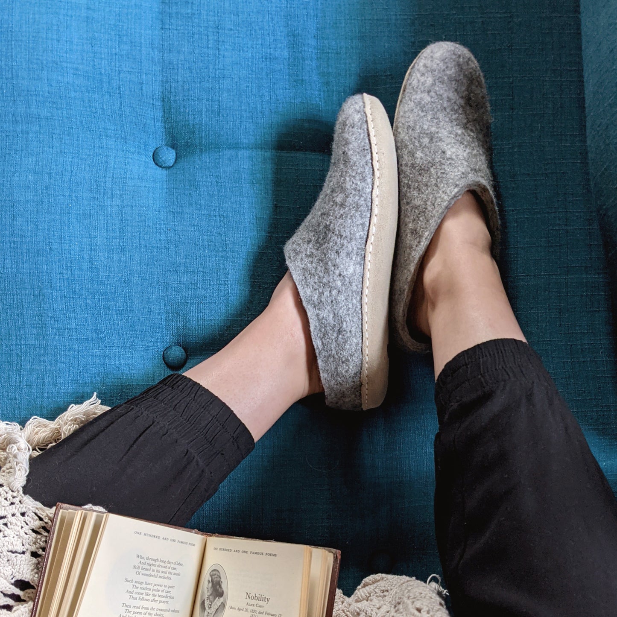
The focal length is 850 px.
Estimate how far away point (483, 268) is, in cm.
68.4
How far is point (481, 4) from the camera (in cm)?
74.9
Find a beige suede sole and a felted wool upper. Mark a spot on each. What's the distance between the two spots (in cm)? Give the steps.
Beige suede sole: pixel (378, 255), depth ~ 70.4 cm
Felted wool upper: pixel (338, 257), depth ~ 70.0 cm
Difference across the image ~ 3.3 cm
Depth difference = 70.4 - 70.0 = 0.4 cm
Straight-line distance = sqrt(difference across the image**2 + depth difference**2) = sqrt(3.3**2 + 0.4**2) = 3.3 cm
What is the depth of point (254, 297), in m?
0.729
